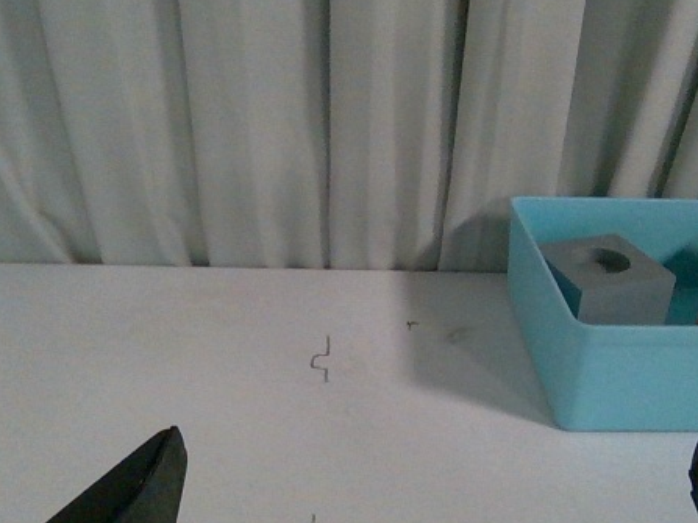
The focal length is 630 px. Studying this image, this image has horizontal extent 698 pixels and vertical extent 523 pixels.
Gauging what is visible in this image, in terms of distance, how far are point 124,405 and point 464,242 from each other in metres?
0.38

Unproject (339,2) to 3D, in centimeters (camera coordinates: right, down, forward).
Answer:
(-0.7, -22.1, 54.8)

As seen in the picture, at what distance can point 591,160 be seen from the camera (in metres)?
0.63

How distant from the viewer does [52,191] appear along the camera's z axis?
66.4 cm

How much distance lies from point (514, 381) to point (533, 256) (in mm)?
108

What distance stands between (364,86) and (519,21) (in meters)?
0.14

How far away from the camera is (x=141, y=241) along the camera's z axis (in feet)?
2.24

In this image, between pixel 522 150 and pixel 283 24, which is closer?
pixel 283 24

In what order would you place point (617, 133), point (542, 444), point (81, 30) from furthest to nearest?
point (617, 133), point (81, 30), point (542, 444)

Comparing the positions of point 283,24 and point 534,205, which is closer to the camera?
point 283,24

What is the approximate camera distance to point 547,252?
0.54 metres

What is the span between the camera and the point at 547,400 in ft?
1.64

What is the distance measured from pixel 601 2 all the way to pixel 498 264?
272mm

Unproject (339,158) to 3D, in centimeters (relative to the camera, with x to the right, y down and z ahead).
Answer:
(-0.9, -9.9, 61.6)

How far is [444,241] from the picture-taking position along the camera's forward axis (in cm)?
67.2

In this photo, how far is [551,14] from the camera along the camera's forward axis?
0.55 metres

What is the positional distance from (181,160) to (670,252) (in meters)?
0.51

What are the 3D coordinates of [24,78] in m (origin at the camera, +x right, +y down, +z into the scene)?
(-0.304, -0.170, 0.603)

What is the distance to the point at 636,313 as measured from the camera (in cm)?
50.5

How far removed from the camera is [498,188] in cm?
63.0

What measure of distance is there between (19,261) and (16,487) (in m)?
0.35

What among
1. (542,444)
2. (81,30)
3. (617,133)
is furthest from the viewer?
(617,133)
